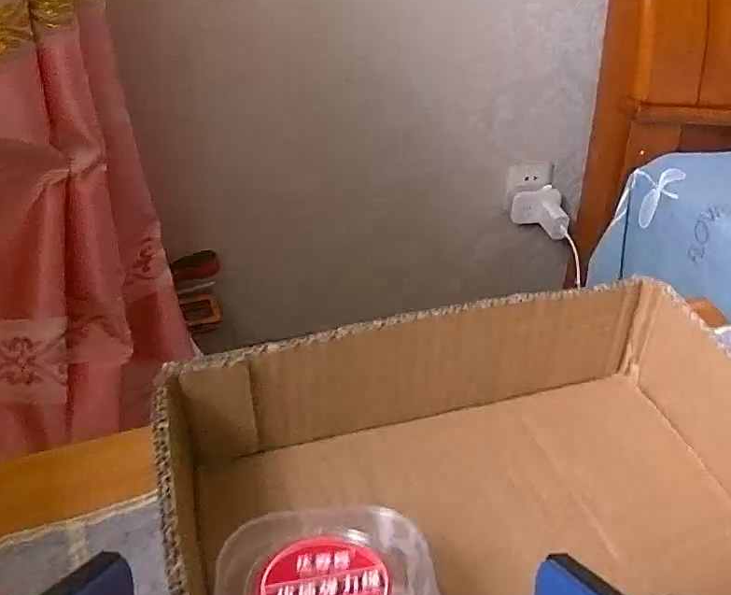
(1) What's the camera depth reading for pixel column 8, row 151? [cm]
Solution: About 54.8 centimeters.
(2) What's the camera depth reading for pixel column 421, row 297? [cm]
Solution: About 121.6 centimeters.
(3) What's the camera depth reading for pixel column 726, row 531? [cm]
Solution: About 27.7 centimeters.
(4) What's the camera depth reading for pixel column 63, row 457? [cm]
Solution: About 32.8 centimeters.
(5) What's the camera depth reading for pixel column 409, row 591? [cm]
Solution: About 21.1 centimeters.
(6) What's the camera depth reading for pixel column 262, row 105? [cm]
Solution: About 94.0 centimeters.
